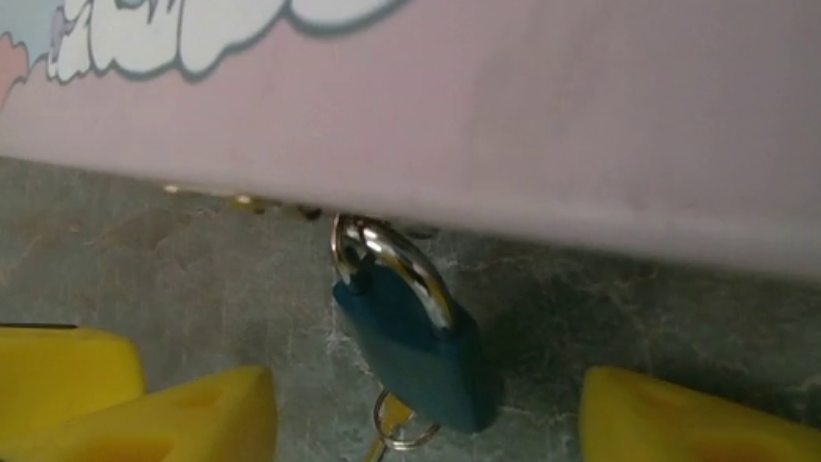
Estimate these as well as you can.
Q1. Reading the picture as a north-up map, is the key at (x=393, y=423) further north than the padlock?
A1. no

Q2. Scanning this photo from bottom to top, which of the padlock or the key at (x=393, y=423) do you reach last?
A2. the padlock

